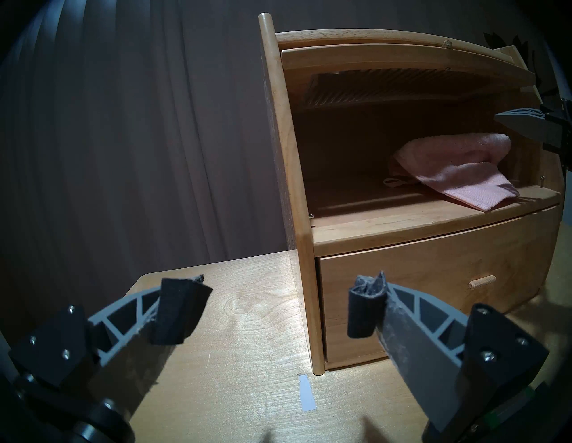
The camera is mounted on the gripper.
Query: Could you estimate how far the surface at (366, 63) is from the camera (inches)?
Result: 7.6 inches.
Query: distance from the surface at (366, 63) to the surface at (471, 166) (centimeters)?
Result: 20.9 centimeters.
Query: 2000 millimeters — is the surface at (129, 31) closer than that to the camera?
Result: Yes.
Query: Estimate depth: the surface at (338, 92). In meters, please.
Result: 0.288 meters.
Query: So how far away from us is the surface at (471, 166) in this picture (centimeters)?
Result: 26.3 centimeters.
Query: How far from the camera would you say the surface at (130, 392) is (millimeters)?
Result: 56 millimeters.
